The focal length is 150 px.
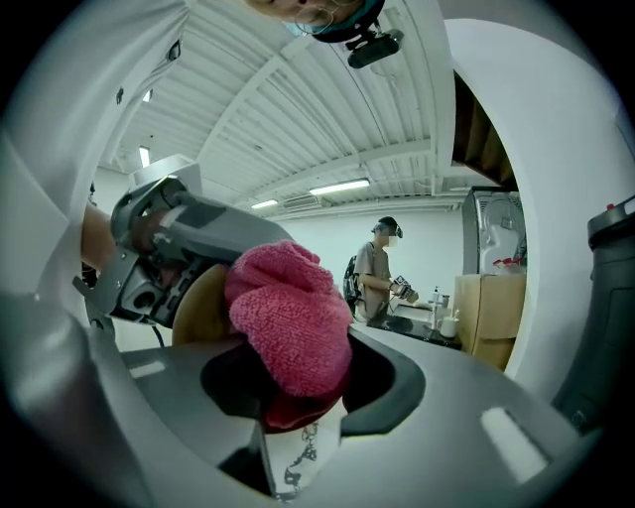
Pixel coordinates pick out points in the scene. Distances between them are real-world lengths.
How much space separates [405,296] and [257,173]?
11.619 feet

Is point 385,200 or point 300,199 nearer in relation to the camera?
point 385,200

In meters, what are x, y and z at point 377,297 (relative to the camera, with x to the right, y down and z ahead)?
(0.506, 0.362, 1.152)

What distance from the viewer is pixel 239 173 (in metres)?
3.038

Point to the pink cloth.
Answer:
(292,316)

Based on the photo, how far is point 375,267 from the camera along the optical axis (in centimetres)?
120.0

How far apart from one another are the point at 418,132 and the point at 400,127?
0.249m

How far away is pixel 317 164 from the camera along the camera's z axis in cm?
256.8

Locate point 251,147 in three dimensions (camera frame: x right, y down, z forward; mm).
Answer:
(-1130, -1865, 2205)

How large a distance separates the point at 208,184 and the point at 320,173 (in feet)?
10.334

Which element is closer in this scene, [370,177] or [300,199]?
[370,177]

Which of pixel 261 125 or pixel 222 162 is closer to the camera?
pixel 261 125

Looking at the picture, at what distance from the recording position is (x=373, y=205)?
3.168 meters

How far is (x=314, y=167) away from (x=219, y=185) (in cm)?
270.8

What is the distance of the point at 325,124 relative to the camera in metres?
1.645

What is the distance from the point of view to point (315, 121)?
1.588 meters

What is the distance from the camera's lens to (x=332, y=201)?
4.048 meters

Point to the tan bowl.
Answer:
(200, 308)

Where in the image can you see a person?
(378, 270)

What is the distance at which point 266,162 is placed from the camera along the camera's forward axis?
8.663ft
